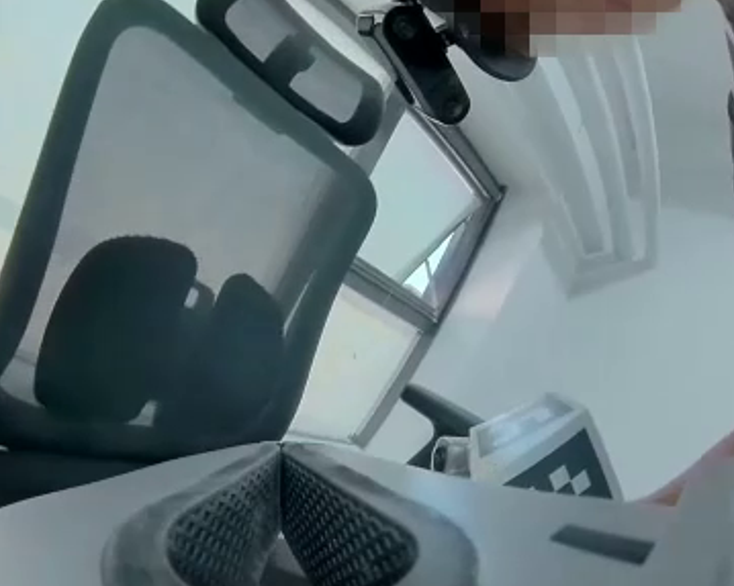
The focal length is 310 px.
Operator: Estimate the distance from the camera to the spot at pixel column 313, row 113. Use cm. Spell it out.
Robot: Forty-nine centimetres
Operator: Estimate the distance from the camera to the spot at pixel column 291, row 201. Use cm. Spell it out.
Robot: Forty-six centimetres
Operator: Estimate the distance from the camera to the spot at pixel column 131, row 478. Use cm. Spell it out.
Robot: Six centimetres
